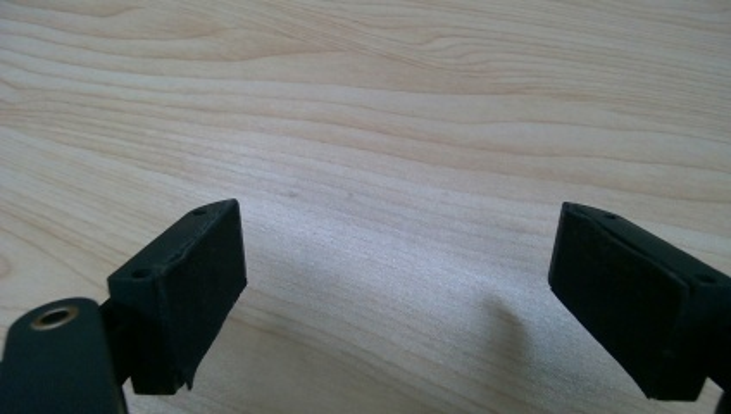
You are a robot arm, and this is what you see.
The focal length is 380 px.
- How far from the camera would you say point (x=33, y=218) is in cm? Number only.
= 12.6
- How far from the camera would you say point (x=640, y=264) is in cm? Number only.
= 6.9
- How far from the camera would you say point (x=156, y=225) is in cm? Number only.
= 12.5
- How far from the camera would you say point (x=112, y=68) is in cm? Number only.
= 16.5
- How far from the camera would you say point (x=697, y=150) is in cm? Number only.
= 14.5
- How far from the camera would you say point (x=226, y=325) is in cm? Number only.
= 10.9
